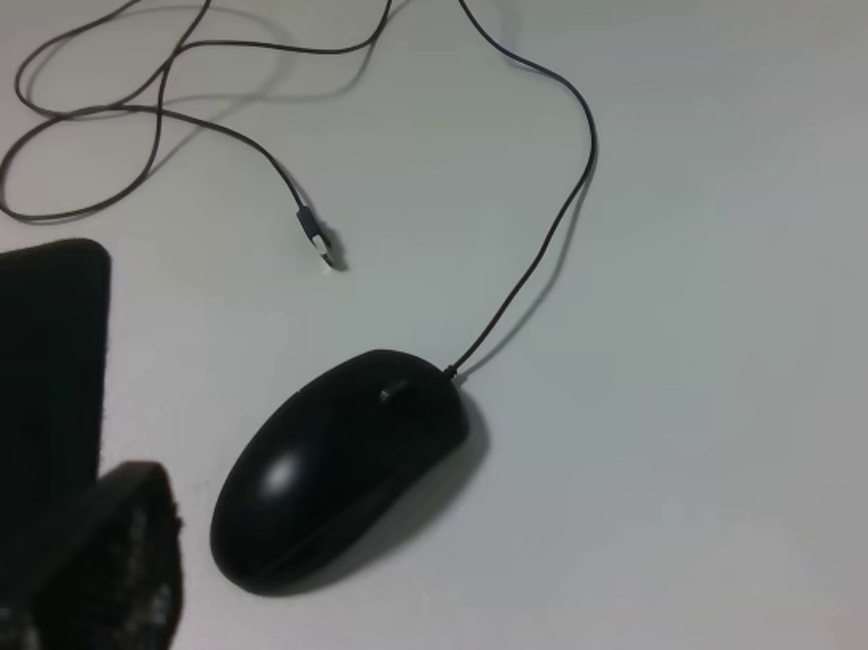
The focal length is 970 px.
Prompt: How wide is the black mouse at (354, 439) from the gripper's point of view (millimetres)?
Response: approximately 58 millimetres

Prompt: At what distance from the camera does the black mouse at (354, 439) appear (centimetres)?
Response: approximately 37.4 centimetres

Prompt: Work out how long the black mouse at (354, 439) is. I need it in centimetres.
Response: approximately 11.1 centimetres

